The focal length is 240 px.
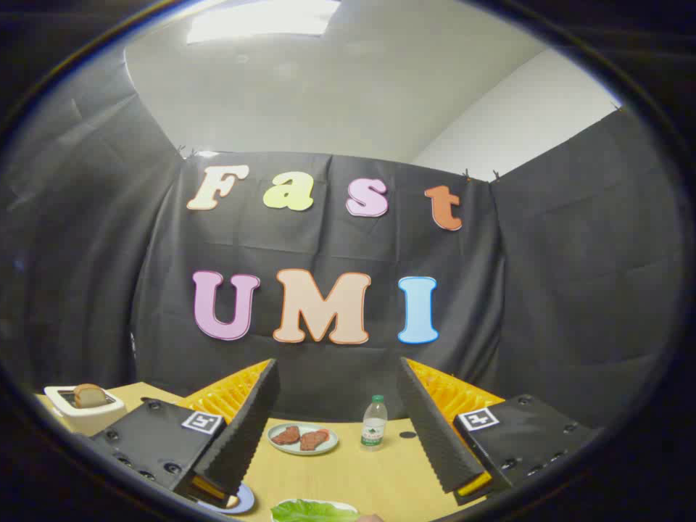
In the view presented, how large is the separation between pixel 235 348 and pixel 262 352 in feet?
0.362

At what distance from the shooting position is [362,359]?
80.5 cm

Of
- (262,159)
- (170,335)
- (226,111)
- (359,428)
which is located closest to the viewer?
(359,428)

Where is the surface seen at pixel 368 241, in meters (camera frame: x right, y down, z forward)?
(0.083, -0.092, 0.944)

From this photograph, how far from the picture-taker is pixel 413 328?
83.8 cm

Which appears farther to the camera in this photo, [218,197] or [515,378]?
[218,197]

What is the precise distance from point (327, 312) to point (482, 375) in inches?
28.94

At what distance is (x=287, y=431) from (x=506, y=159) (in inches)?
69.89

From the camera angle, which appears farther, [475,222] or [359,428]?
[475,222]

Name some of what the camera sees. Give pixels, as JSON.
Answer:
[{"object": "small water bottle", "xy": [373, 422]}, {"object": "white toaster", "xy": [84, 415]}, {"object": "blue-rimmed plate", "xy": [243, 497]}, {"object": "pale plate", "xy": [296, 449]}, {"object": "wooden table", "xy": [373, 475]}]

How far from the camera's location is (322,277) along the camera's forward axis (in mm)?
892

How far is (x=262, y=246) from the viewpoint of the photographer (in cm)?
91.3

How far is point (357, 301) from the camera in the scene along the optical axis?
0.863 m

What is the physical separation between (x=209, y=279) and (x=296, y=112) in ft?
6.070

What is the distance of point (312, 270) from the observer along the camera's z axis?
0.898 m

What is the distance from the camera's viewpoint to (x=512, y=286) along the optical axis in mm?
834

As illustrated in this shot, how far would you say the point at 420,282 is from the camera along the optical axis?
35.18 inches

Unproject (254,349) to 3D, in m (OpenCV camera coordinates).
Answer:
(-0.357, 0.384, 0.794)
